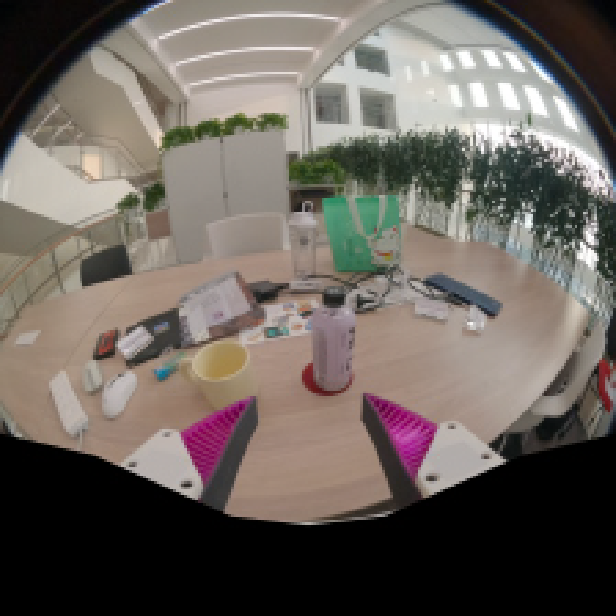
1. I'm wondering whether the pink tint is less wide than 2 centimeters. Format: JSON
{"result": false}
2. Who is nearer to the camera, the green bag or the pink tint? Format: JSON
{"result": "pink tint"}
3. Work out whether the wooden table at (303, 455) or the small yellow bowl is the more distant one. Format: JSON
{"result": "small yellow bowl"}
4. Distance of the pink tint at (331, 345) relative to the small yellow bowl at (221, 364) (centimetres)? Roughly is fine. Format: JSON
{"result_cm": 21}
